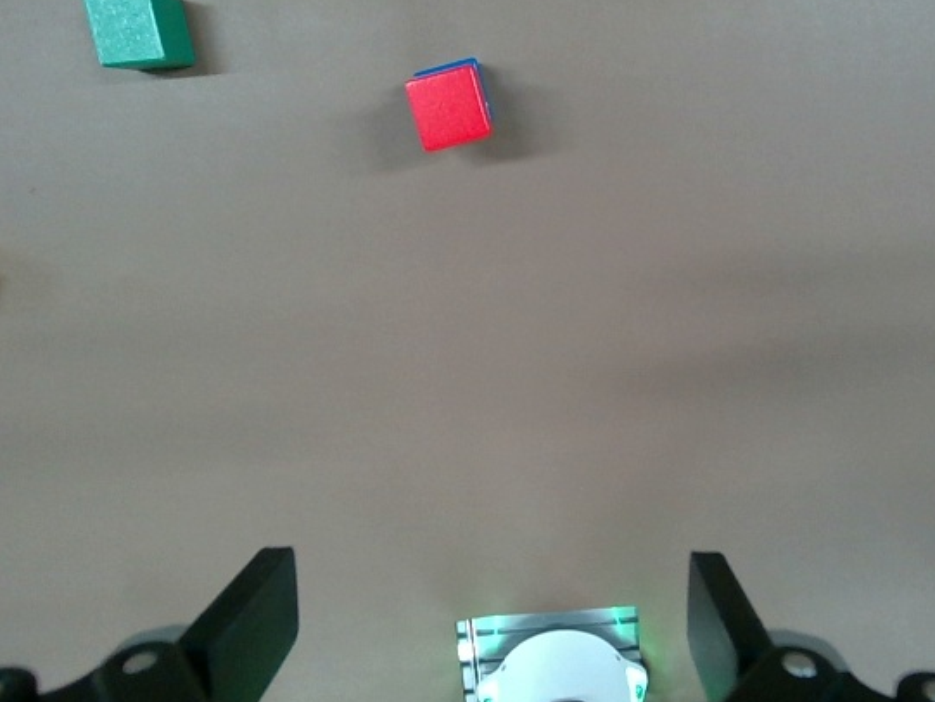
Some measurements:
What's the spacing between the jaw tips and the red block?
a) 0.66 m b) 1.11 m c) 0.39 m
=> c) 0.39 m
